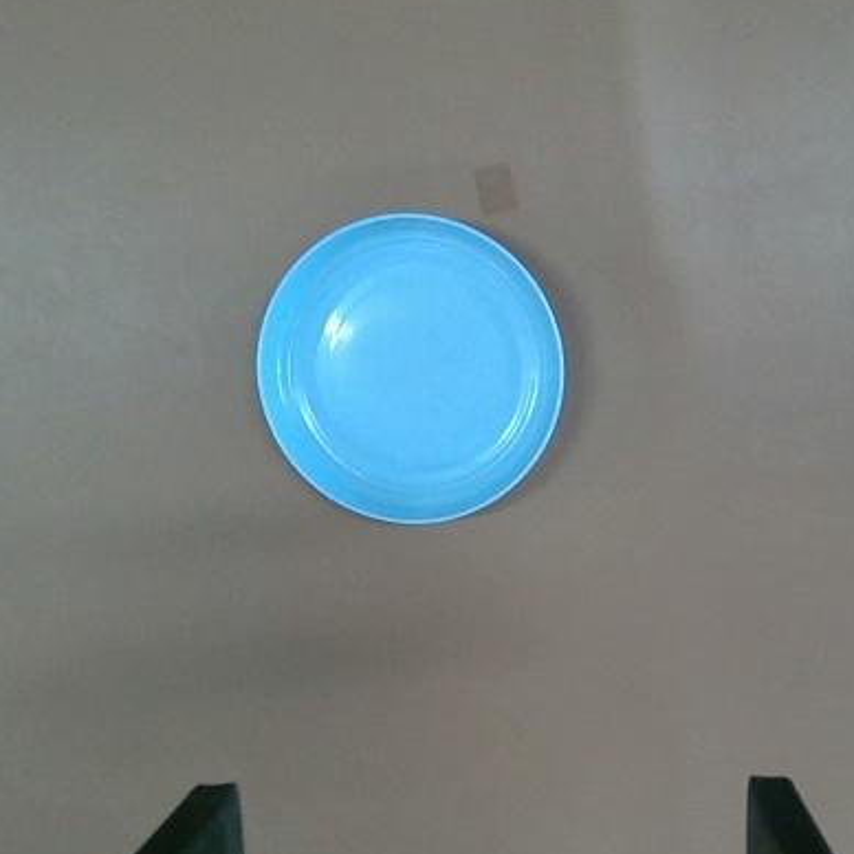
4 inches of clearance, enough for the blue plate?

No

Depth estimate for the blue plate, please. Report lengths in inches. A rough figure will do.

22 inches

